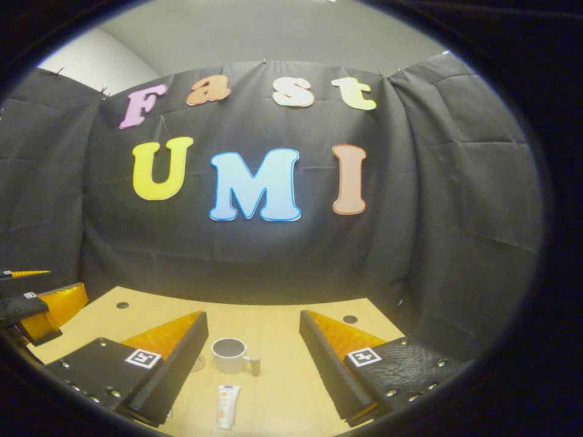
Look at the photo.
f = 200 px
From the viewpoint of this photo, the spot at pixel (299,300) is 720 mm away.
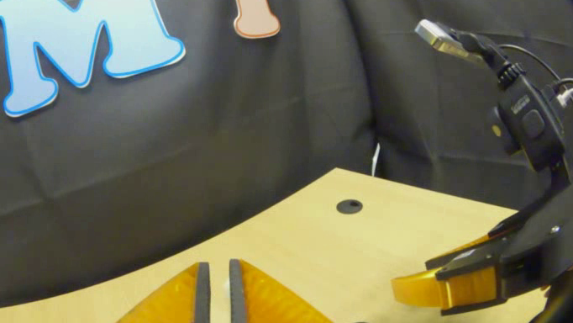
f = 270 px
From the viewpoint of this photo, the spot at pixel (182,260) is 460 mm away.
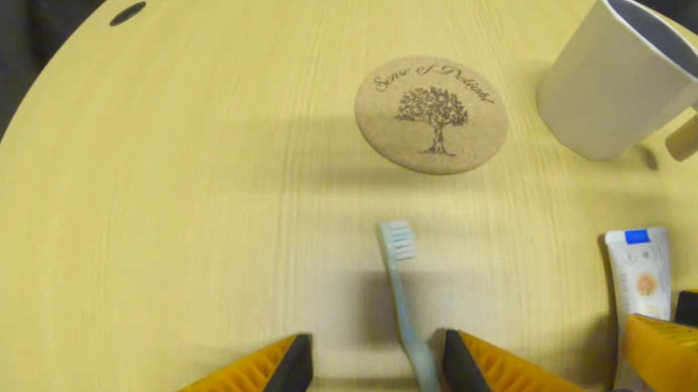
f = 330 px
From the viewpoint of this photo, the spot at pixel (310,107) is 182 mm away.
